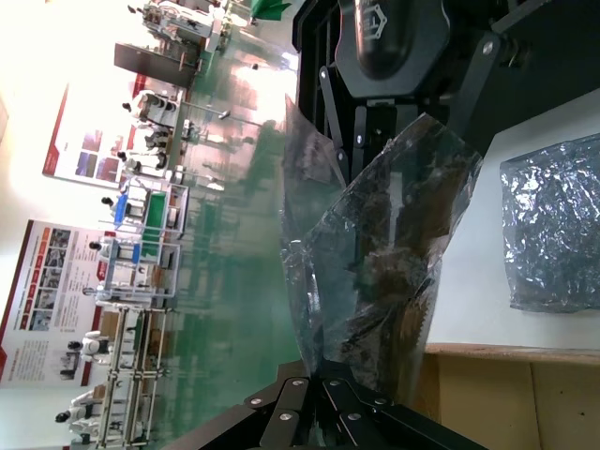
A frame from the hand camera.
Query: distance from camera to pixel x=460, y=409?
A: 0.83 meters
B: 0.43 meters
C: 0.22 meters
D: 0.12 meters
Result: B
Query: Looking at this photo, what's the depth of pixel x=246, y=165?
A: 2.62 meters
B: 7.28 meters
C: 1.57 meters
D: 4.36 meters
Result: D
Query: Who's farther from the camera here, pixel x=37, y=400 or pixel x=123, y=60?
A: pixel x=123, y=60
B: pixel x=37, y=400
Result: A
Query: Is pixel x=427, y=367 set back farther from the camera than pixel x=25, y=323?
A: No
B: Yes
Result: A
